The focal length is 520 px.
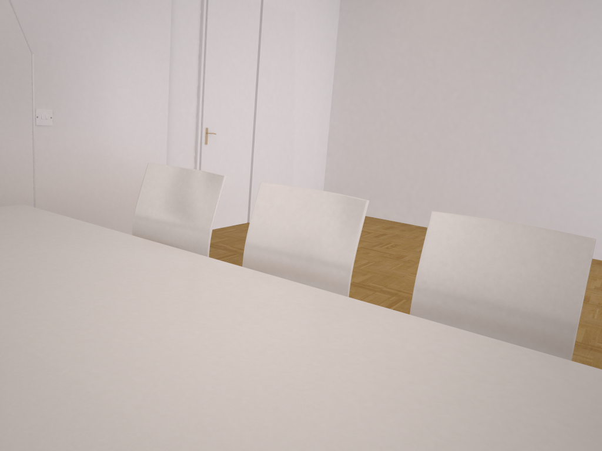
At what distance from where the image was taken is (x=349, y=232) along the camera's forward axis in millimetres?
1831

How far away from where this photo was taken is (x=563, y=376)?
41.3 inches

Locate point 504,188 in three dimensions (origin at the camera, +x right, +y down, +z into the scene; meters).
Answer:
(2.25, -0.29, 5.75)

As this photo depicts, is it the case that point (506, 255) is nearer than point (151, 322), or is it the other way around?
point (151, 322)

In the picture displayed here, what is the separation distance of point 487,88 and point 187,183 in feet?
14.6

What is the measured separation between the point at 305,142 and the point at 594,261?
11.2 feet

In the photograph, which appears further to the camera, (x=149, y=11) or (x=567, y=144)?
(x=567, y=144)

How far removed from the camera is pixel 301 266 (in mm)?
1935

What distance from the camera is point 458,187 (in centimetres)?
602

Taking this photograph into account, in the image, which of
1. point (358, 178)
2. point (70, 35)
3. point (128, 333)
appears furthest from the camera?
point (358, 178)

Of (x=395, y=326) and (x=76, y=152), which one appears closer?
(x=395, y=326)

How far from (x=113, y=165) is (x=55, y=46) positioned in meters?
0.94

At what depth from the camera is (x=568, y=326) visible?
1440 mm

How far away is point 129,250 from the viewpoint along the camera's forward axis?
5.56 ft

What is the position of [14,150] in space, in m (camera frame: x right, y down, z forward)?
(-1.84, -0.41, 3.34)

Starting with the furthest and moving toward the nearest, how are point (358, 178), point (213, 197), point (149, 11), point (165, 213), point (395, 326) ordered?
1. point (358, 178)
2. point (149, 11)
3. point (165, 213)
4. point (213, 197)
5. point (395, 326)

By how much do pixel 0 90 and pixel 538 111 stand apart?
491cm

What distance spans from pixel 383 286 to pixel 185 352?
9.84 ft

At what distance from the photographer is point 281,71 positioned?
19.1ft

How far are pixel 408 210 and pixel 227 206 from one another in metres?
2.31

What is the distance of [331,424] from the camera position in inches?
32.3

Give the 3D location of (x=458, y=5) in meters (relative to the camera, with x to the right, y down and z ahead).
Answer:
(1.75, -2.33, 5.80)

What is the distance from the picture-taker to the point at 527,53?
5.47m
